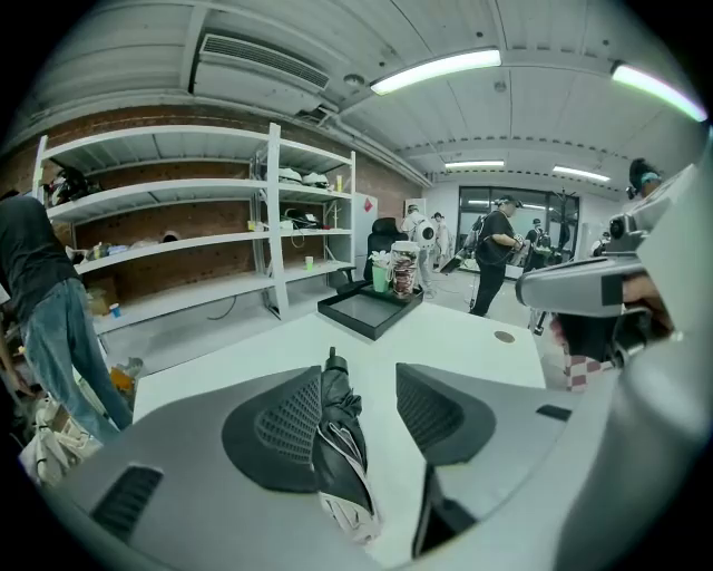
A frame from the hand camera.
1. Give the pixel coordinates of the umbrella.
(335, 435)
